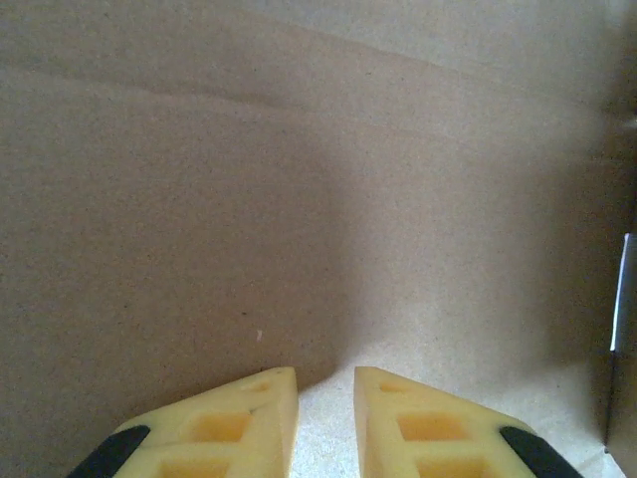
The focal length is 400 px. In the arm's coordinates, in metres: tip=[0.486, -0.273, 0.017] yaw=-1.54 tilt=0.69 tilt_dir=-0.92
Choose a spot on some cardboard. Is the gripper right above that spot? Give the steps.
Cardboard: at (246, 189)
Going straight down, the gripper lands at: (310, 376)
Gap right in the image ~ -0.018 m
Gap up in the image ~ 0.046 m
Image right, in the arm's axes = (cos(yaw), sin(yaw)) = (cos(-1.54), sin(-1.54)) = (0.031, -1.000)
Image up, in the arm's axes = (-sin(yaw), cos(yaw)) = (1.000, 0.031)
Move = gap right * image right + gap up * image up = -0.018 * (0.031, -1.000) + 0.046 * (1.000, 0.031) = (0.045, 0.019) m
New position = tip + move = (0.486, -0.273) + (0.045, 0.019) = (0.531, -0.254) m
Length of the move = sqrt(0.045**2 + 0.019**2) = 0.049 m
Lined up (within 0.02 m)? 0.049 >= 0.02, so no
